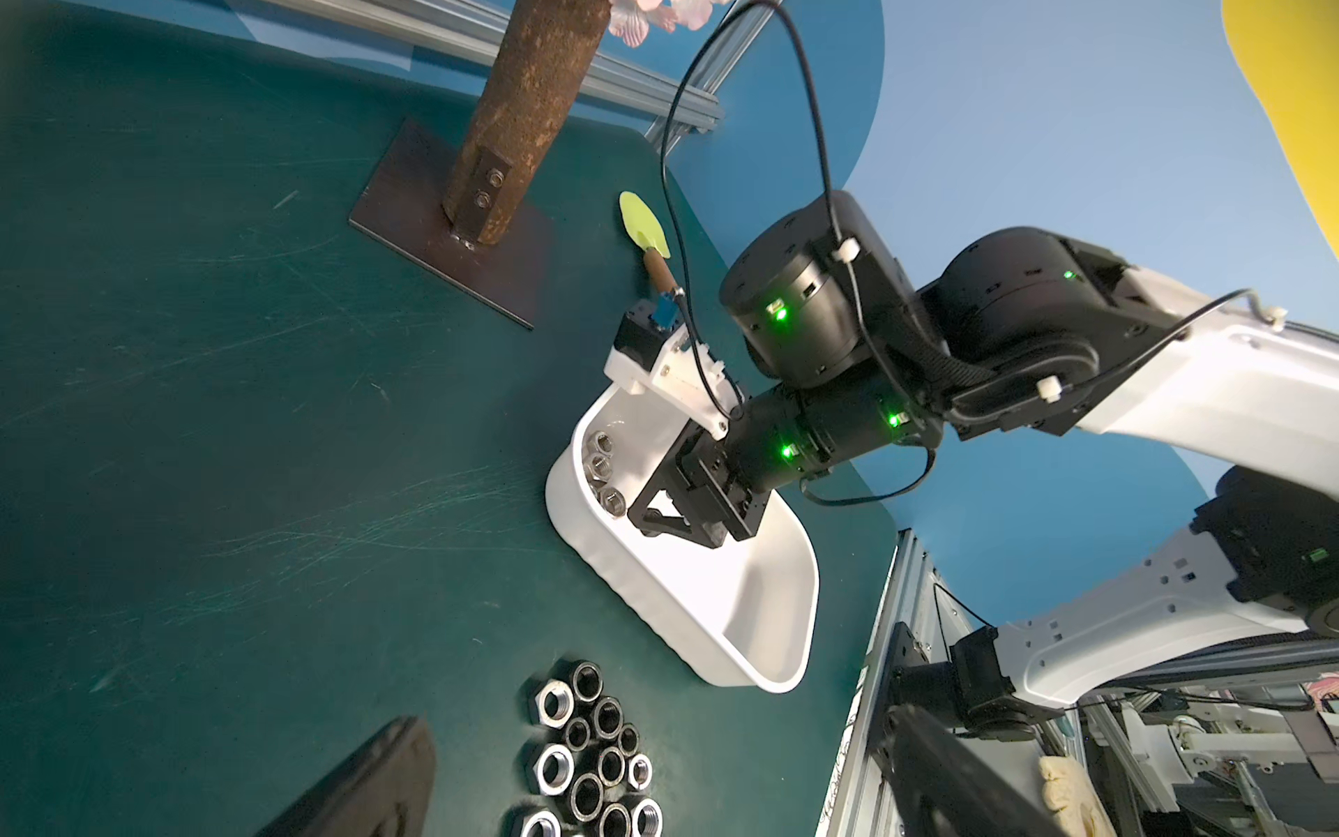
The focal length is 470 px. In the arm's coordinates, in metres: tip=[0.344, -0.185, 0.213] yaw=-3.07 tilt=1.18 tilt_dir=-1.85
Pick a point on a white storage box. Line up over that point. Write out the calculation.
White storage box: at (723, 651)
Going straight down, the gripper lands at: (398, 754)
Error right in the picture ≈ 0.174 m
Error up in the picture ≈ 0.057 m
Picture right, in the arm's axes = (cos(yaw), sin(yaw)) = (cos(-3.07), sin(-3.07)) = (-0.997, -0.072)
Picture up, in the arm's axes = (-sin(yaw), cos(yaw)) = (0.072, -0.997)
Move = error right * picture right + error up * picture up = 0.174 * (-0.997, -0.072) + 0.057 * (0.072, -0.997) = (-0.169, -0.069) m
Goal = tip + move = (0.344, -0.185) + (-0.169, -0.069) = (0.175, -0.254) m
Length of the move = sqrt((-0.169)^2 + (-0.069)^2) = 0.183 m
Lined up before the move (within 0.02 m)? 0.183 >= 0.02, so no
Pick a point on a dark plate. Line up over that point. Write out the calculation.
Dark plate: at (448, 225)
Going straight down, the gripper lands at: (398, 754)
Error right in the picture ≈ -0.060 m (measured parallel to the ground, though from here the point appears right of the landing spot)
Error up in the picture ≈ 0.319 m
Picture right, in the arm's axes = (cos(yaw), sin(yaw)) = (cos(-3.07), sin(-3.07)) = (-0.997, -0.072)
Picture up, in the arm's axes = (-sin(yaw), cos(yaw)) = (0.072, -0.997)
Move = error right * picture right + error up * picture up = -0.060 * (-0.997, -0.072) + 0.319 * (0.072, -0.997) = (0.083, -0.314) m
Goal = tip + move = (0.344, -0.185) + (0.083, -0.314) = (0.427, -0.499) m
Length of the move = sqrt(0.083^2 + (-0.314)^2) = 0.325 m
Lined up before the move (within 0.02 m)? 0.325 >= 0.02, so no
